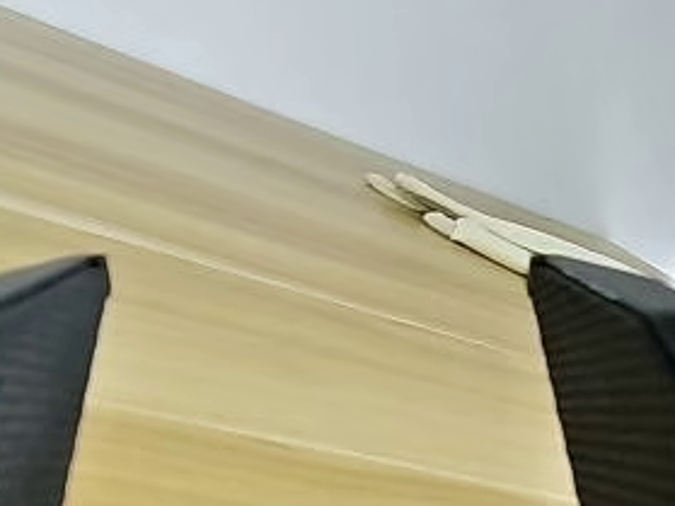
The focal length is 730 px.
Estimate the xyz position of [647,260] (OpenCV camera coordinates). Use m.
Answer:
(0.369, 0.007, 0.946)

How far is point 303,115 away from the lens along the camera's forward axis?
73.5 cm

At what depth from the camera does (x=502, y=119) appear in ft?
2.672

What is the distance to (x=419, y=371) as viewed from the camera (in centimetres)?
31.8

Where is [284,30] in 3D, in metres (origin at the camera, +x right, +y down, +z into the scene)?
(-0.051, -0.213, 0.694)

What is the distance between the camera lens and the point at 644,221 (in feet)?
3.033

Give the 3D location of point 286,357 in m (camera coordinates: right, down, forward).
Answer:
(-0.019, 0.038, 0.272)

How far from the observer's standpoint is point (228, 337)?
262 mm

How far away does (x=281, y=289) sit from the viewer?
0.333m

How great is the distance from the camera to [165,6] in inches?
25.05

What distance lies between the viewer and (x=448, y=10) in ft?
2.426

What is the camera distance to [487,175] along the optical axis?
33.02 inches
